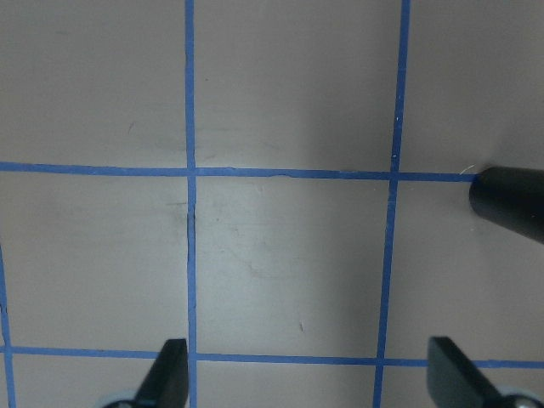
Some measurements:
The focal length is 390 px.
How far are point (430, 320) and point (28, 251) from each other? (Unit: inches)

20.1

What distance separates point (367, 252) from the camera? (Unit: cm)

48.2

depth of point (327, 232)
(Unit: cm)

47.9

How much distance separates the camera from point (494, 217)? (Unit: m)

0.421

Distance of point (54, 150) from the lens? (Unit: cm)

46.7

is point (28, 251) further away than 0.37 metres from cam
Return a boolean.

true

